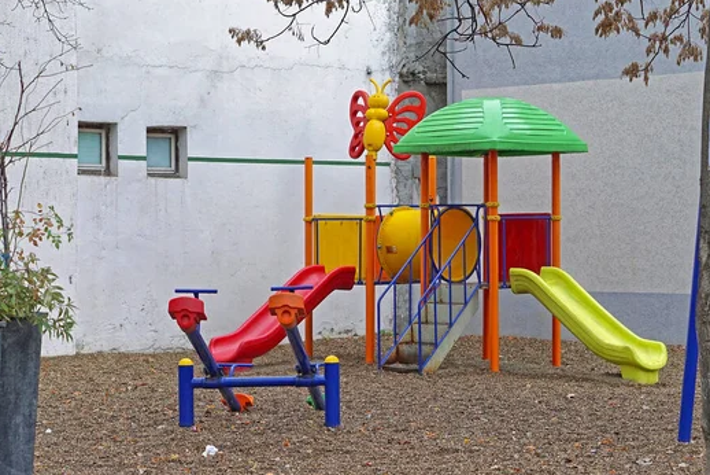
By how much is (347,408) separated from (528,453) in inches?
82.2

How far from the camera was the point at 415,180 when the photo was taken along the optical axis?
1605 centimetres

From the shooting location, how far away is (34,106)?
43.1ft

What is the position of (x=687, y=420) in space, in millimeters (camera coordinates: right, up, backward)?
(2059, -1134, -8142)

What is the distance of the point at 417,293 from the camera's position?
16.1 metres

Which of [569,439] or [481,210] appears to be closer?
[569,439]

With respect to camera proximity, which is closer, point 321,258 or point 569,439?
point 569,439

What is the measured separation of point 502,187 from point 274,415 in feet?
22.8

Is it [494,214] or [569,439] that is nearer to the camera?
[569,439]

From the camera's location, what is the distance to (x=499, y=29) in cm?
1051

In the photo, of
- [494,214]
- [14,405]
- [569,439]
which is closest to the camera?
[14,405]

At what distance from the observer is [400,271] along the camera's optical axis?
12.3m

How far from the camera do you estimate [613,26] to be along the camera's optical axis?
11161 millimetres

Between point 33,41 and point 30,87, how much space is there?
1.51ft

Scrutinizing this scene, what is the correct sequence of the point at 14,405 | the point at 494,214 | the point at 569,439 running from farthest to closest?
the point at 494,214, the point at 569,439, the point at 14,405

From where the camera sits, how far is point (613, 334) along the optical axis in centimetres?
1222

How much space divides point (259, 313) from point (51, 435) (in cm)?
428

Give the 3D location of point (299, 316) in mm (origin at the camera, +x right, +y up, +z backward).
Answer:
(-357, -507, -8449)

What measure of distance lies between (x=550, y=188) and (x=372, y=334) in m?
3.47

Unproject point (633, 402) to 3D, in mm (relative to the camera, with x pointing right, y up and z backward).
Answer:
(2157, -1277, -10165)

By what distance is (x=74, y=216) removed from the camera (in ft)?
44.1

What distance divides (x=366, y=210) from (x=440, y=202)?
135 inches

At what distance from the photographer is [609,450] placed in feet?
26.7
